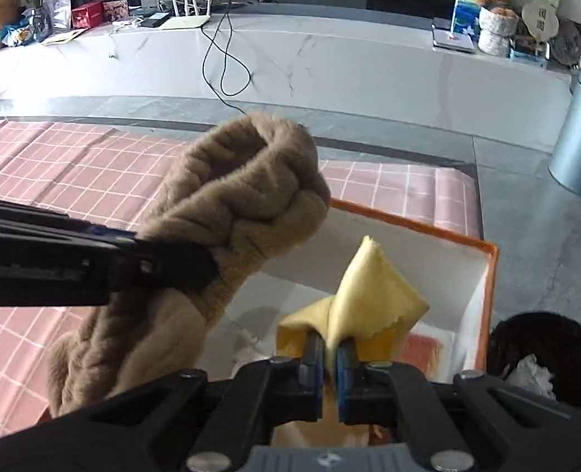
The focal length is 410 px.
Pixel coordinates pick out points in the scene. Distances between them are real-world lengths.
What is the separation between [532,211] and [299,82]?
929 mm

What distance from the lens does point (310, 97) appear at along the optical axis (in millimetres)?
1493

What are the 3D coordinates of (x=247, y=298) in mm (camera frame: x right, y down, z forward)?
(-40, 58, 383)

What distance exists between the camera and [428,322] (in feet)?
1.15

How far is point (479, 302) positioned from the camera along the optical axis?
26.2 centimetres

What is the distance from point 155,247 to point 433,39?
148.3 cm

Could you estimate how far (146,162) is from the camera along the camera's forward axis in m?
0.57

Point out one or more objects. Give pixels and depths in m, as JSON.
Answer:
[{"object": "black bin", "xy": [553, 364], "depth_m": 0.563}, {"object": "orange-rimmed white box", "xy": [486, 309], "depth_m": 0.239}, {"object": "yellow cloth", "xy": [371, 298], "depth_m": 0.140}]

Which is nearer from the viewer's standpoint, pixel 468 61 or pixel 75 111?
pixel 468 61

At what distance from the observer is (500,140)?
136.8cm

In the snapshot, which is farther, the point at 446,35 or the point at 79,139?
the point at 446,35

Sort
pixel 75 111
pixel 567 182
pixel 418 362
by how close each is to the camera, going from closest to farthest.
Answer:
pixel 418 362, pixel 567 182, pixel 75 111

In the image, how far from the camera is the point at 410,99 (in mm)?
1382

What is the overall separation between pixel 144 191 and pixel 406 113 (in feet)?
3.80

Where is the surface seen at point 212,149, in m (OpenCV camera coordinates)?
(-0.044, -0.049, 0.229)

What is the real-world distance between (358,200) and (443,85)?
1.05 meters

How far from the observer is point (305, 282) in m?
0.39

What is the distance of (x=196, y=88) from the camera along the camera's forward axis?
1.60 metres
